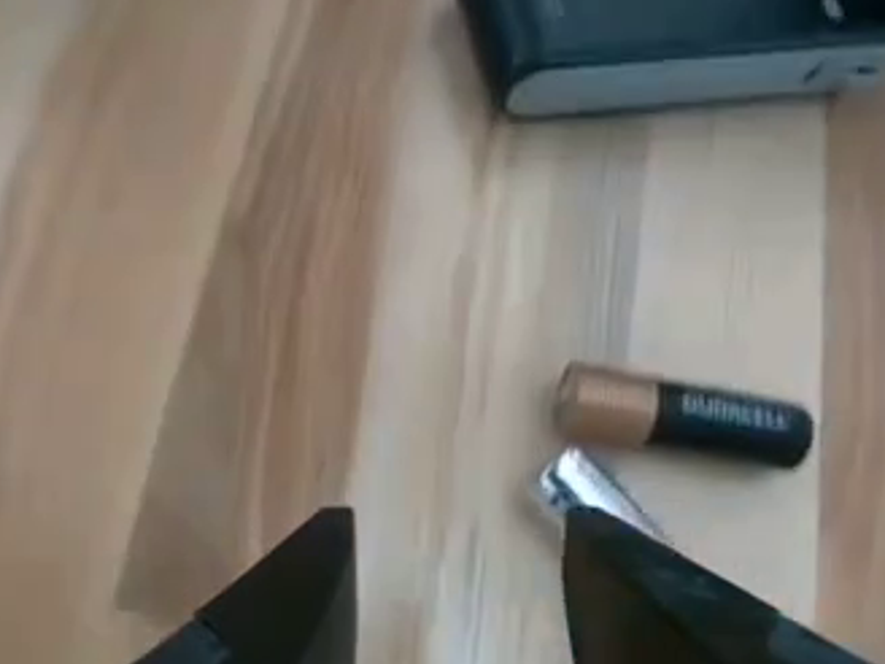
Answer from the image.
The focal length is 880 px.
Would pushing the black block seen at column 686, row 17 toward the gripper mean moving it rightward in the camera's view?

no

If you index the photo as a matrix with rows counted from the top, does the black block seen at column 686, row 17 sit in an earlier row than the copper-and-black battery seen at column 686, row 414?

yes

